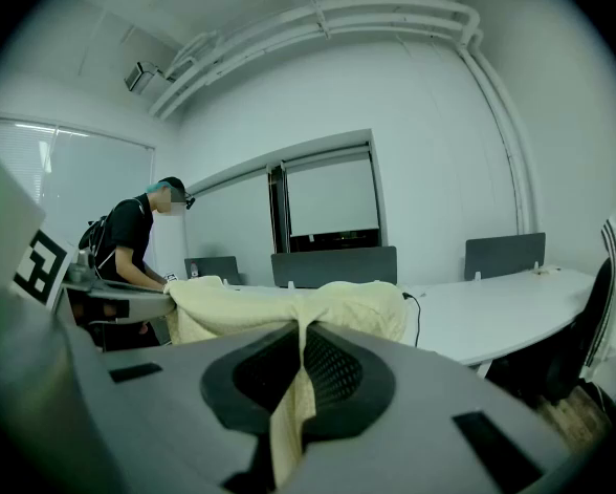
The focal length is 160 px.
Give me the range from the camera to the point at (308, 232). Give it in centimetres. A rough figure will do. 124 cm
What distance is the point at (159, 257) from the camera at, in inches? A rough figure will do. 54 in
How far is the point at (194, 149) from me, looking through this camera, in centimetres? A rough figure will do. 135 cm
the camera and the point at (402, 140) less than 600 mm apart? no
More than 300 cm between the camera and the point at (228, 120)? no
